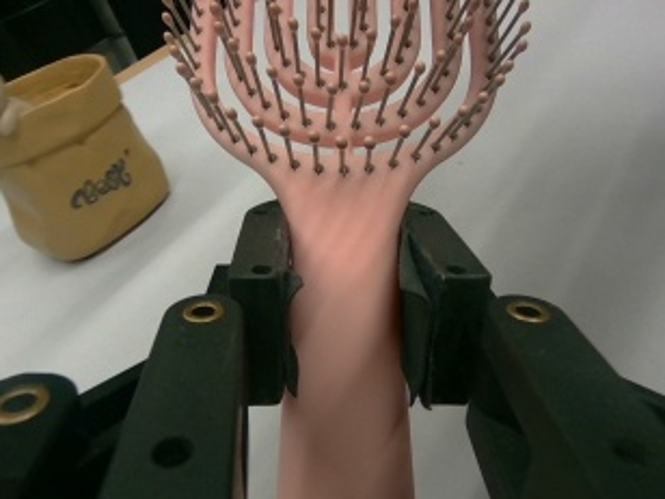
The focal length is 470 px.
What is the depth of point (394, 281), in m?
0.096
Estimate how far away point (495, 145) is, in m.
0.233
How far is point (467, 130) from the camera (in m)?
0.099
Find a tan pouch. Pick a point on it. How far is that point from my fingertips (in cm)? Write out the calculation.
Where the fingertips would meet: at (329, 239), depth ≈ 10.8 cm
Tan pouch: at (74, 167), depth ≈ 22.0 cm
Forward = object depth − fingertip depth = 22.0 − 10.8 = 11.2 cm
Right of the fingertips ≈ -11.5 cm
Down from the fingertips ≈ -3.9 cm
Straight-line distance = √(forward² + right² + down²) = √(11.2² + (-11.5)² + (-3.9)²) = 16.5 cm
